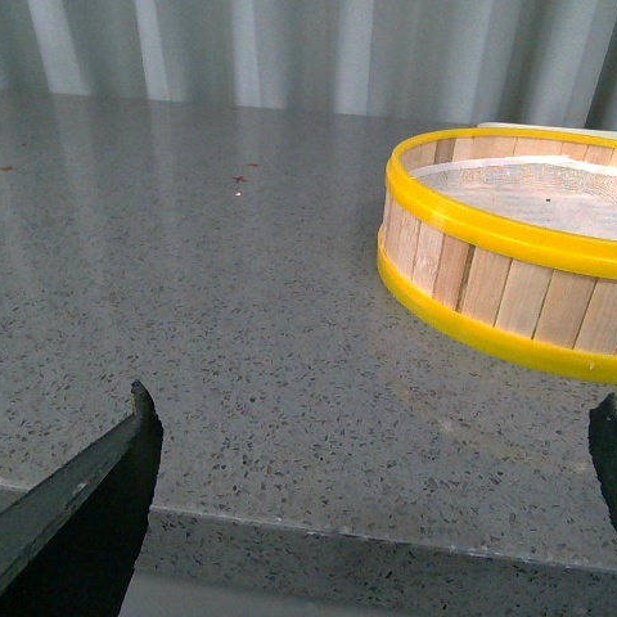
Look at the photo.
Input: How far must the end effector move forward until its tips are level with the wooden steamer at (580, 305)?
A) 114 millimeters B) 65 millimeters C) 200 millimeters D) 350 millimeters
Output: A
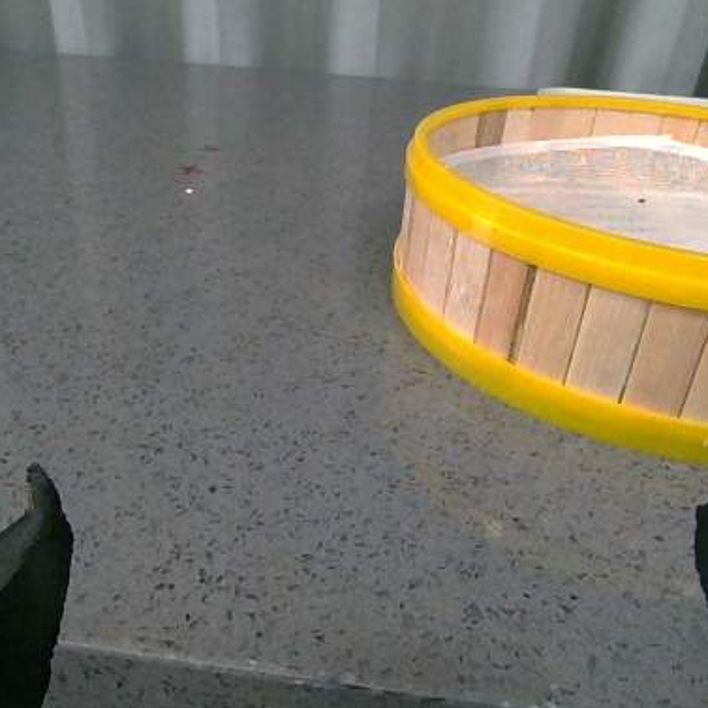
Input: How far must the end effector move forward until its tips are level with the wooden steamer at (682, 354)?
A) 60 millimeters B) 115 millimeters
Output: B
